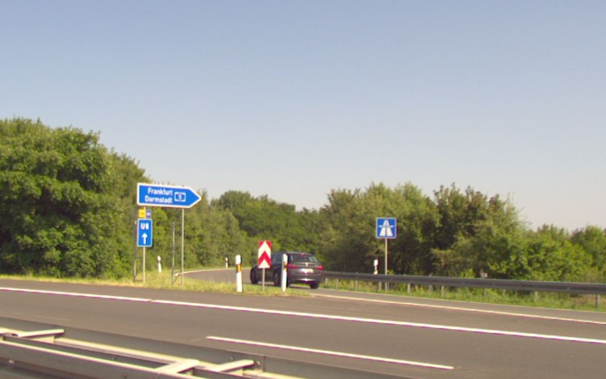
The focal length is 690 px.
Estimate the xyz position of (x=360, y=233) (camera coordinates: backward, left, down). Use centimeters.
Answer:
(-3961, -310, 239)

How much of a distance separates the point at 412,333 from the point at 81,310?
745 centimetres

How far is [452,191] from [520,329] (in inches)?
914

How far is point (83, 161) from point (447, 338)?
21.2 m

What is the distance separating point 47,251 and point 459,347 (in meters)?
22.2

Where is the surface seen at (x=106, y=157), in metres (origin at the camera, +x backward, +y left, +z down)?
(-30.19, 8.75, -1.43)

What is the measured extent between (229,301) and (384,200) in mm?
24690

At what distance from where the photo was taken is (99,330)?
11.8 m

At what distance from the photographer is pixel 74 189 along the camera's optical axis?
90.9 ft

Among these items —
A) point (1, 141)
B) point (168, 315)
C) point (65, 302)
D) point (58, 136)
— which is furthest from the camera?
point (58, 136)

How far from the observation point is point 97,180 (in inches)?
1163

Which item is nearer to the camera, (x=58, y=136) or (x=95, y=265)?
(x=95, y=265)

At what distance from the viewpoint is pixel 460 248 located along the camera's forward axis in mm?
33743

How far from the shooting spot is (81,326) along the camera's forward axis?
1232 cm

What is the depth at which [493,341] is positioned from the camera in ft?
36.9

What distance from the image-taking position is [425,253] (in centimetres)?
3601

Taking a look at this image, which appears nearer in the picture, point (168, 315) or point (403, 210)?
point (168, 315)

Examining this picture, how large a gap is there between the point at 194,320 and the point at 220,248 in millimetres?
61300

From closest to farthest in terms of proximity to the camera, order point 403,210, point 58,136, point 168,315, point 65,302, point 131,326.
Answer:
point 131,326 < point 168,315 < point 65,302 < point 58,136 < point 403,210

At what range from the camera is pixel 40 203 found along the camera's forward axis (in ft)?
96.3

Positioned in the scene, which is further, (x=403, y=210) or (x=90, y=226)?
(x=403, y=210)

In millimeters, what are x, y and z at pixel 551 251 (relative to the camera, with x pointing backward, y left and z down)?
(-29629, -9802, 2471)

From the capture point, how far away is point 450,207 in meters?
37.1
